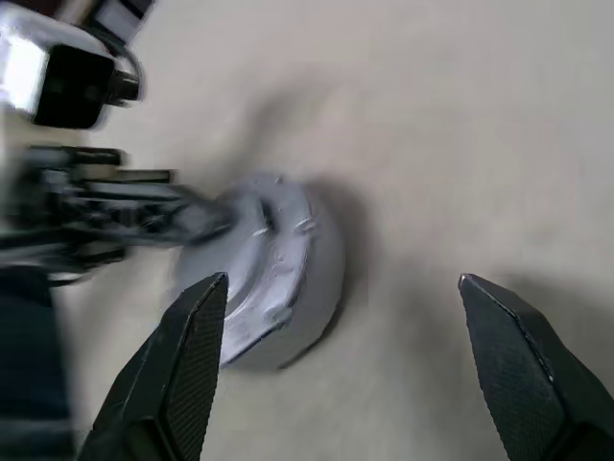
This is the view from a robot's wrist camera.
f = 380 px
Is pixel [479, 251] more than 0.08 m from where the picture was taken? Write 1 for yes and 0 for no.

1

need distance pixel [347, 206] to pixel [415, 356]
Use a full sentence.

The distance separating pixel [347, 206] and pixel [415, 356] is roughly 0.073 m.

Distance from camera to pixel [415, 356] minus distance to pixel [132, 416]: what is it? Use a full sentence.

The depth of pixel [415, 356] exceeds that of pixel [132, 416] by 0.063 m.

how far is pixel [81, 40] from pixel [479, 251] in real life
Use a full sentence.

The real-world distance between pixel [479, 251] and pixel [81, 40] is approximately 0.186 m.

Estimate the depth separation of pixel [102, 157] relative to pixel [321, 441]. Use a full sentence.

Compared with pixel [321, 441], pixel [102, 157] is farther from the lens by 0.052 m.

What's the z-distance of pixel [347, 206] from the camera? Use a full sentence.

Relative to the camera, pixel [347, 206] sits at a depth of 0.171 m.

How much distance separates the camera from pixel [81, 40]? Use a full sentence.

From the viewpoint of this photo, pixel [81, 40] is 0.167 m away.

